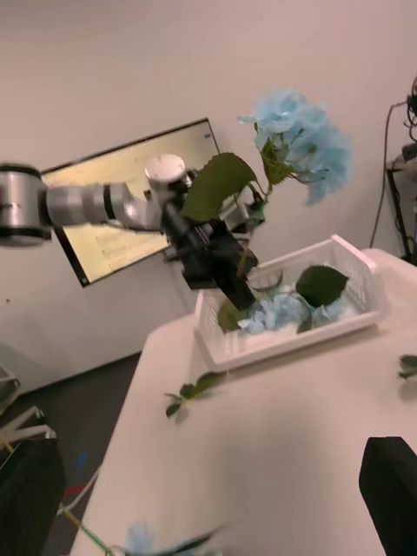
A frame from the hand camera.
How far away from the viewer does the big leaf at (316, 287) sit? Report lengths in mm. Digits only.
726
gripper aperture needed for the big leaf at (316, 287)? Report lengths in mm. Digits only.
93
